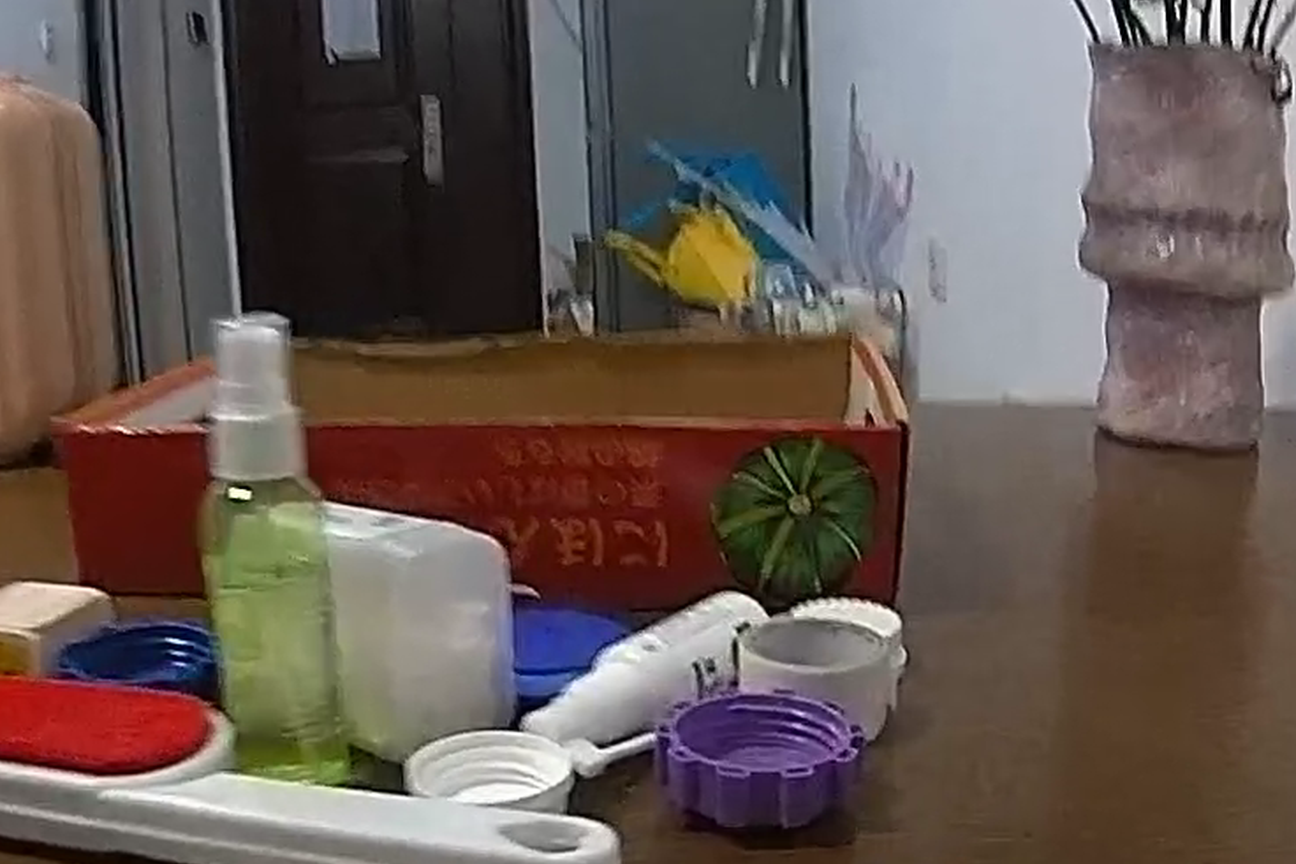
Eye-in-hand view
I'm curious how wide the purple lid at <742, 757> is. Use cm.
About 5 centimetres.

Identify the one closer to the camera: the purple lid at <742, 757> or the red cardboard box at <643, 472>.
The purple lid.

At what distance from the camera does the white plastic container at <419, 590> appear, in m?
About 0.36 metres.

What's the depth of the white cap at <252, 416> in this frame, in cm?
About 33 centimetres.

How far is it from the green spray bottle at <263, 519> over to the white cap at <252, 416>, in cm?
About 3 centimetres.

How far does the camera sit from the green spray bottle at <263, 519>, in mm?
About 336 millimetres.

